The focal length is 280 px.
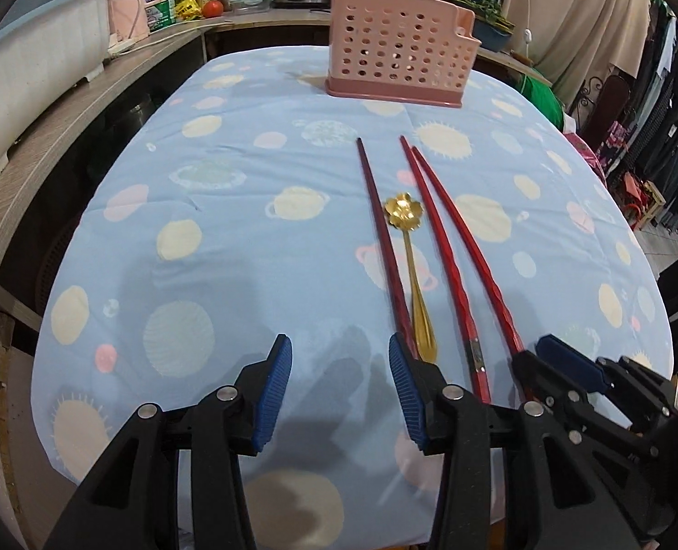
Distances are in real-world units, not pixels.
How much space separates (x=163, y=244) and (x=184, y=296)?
0.156 ft

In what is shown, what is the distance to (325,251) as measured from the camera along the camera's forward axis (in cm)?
17.3

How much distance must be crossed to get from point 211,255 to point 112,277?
0.081m

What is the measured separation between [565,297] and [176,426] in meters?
0.254

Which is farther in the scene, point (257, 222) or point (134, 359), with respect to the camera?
point (257, 222)

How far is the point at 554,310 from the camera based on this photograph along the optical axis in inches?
6.43

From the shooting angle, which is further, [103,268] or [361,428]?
[103,268]

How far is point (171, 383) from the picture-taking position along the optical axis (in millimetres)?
124

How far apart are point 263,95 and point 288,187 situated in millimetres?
180

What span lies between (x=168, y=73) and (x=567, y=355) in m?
0.832

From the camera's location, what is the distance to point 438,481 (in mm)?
109

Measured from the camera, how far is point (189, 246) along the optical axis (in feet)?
0.548

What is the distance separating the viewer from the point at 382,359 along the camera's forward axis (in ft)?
0.467

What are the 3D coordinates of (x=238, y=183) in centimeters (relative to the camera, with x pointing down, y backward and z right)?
(-7.0, -19.9, -7.8)

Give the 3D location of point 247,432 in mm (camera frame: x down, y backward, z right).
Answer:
(45, -67, -26)

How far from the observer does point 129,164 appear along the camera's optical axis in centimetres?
20.8

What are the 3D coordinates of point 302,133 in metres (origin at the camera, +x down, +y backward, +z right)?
(-0.133, -0.238, -0.035)

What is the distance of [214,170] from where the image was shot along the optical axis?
0.205 m

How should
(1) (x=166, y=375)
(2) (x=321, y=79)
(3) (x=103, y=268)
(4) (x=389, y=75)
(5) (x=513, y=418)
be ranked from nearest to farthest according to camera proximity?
(5) (x=513, y=418) < (1) (x=166, y=375) < (3) (x=103, y=268) < (4) (x=389, y=75) < (2) (x=321, y=79)

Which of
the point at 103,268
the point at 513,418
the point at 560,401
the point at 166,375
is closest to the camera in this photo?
the point at 513,418

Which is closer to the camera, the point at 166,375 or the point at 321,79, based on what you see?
the point at 166,375

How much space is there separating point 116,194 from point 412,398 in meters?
0.275

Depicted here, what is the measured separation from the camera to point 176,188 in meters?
0.193
